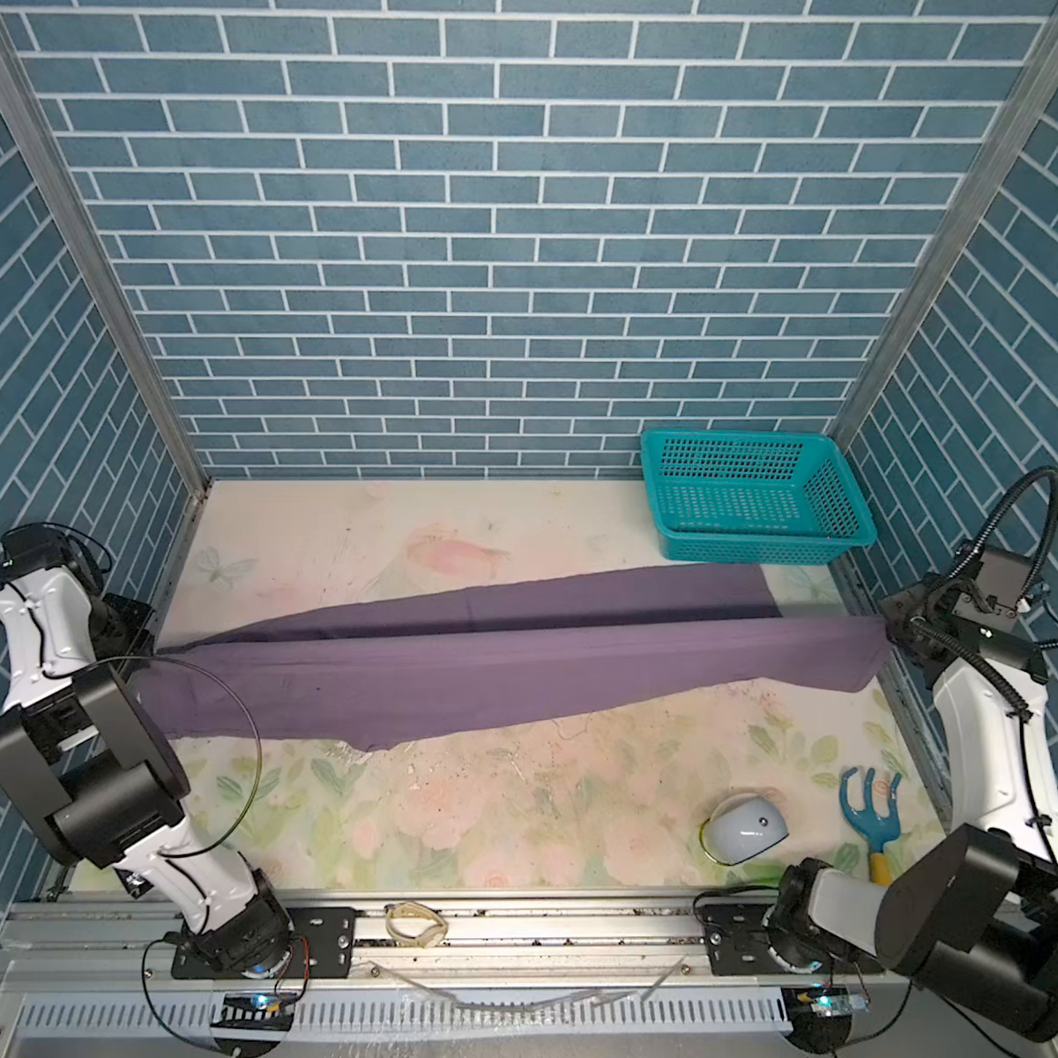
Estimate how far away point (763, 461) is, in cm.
120.6
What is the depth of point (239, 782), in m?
0.874
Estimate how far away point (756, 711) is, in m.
0.960
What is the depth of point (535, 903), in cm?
79.5
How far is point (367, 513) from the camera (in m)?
1.191
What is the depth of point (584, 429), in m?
1.186
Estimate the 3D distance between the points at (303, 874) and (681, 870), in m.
0.470
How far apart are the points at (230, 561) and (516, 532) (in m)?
0.499
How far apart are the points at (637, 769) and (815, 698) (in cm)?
29.9
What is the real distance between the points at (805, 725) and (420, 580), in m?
0.622
